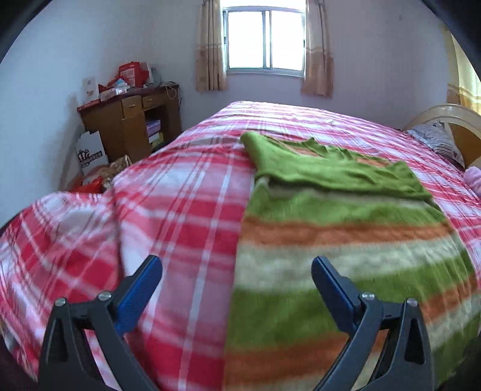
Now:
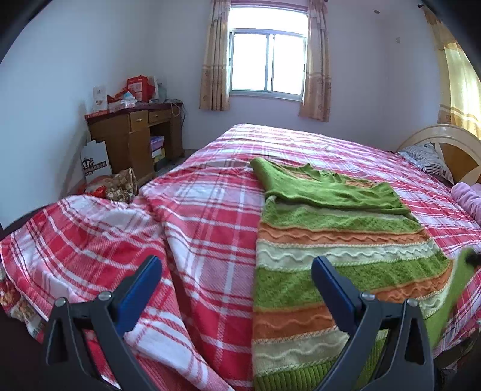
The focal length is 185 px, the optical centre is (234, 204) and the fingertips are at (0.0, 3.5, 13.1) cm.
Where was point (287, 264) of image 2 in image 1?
[281, 278]
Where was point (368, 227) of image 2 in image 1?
[389, 218]
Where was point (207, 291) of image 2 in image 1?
[166, 318]
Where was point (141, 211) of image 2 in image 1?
[101, 209]
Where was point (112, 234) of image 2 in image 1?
[69, 239]
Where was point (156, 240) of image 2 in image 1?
[108, 247]
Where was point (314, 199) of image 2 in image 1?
[320, 181]
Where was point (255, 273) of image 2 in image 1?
[233, 292]
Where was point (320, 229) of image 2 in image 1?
[328, 222]
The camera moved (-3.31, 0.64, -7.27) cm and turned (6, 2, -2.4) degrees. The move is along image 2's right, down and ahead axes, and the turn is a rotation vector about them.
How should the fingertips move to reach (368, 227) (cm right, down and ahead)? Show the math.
In image 1: (389, 218)
Lens distortion: significant, but it mostly cancels in the depth
Corrected for the turn = (389, 218) rotated by (-6, -2, 2.4) degrees = (379, 243)
Shift in y = 243 - 227 = 16 px
Pixels from centre = 243 - 204 = 39 px
Depth = (focal length * move down - pixels from centre * move ahead) / shift = (185 * 0.64 - 39 * (-7.27)) / 16 = (118.4 - (-283.53)) / 16 = 401.93 / 16 = 25.1 cm
Right of the camera ≈ 22.6 cm
Down from the camera ≈ 3.8 cm
From the fingertips = (right, down, depth) - fingertips = (22.6, 3.8, 25.1) - (0.0, 3.5, 13.1) = (22.6, 0.3, 12.0) cm
Between the fingers? no
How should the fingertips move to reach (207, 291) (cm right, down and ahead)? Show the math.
In image 1: (166, 318)
Lens distortion: too large to triangulate
Estimated depth ≈ 18.3 cm
Right of the camera ≈ -3.0 cm
Down from the camera ≈ 9.4 cm
From the fingertips = (right, down, depth) - fingertips = (-3.0, 9.4, 18.3) - (0.0, 3.5, 13.1) = (-3.0, 5.9, 5.2) cm
Between the fingers? no
